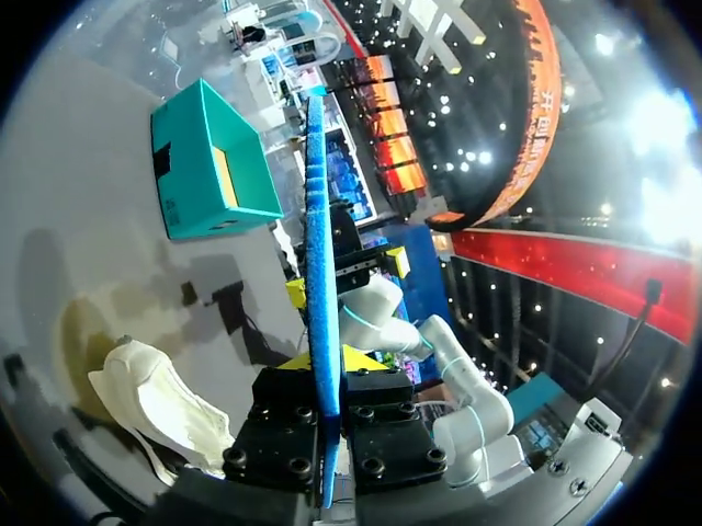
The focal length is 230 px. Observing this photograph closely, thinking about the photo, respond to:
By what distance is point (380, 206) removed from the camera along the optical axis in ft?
22.45

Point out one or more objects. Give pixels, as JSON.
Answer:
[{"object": "insole", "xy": [320, 275]}, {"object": "sneaker", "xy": [159, 400]}]

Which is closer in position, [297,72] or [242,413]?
[242,413]

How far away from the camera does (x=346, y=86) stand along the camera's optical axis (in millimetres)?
5696

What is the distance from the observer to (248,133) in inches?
23.73

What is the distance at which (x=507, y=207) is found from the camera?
4351mm

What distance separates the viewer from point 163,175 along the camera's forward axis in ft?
1.04

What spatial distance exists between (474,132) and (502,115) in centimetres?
106.9

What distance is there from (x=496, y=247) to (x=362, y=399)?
5.86m

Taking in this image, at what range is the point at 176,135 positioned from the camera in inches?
11.90

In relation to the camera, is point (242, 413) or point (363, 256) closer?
point (363, 256)

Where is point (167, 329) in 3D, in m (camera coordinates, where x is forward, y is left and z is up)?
(0.276, 0.273, -0.107)

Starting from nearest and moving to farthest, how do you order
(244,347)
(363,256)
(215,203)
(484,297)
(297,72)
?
1. (363,256)
2. (215,203)
3. (244,347)
4. (297,72)
5. (484,297)

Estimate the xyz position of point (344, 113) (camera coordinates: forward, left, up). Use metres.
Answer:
(6.019, -0.088, 4.483)

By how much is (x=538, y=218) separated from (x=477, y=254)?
6.716ft

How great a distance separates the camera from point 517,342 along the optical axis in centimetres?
481.2

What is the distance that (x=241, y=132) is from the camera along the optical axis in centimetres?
57.5

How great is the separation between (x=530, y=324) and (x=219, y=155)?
6662 millimetres
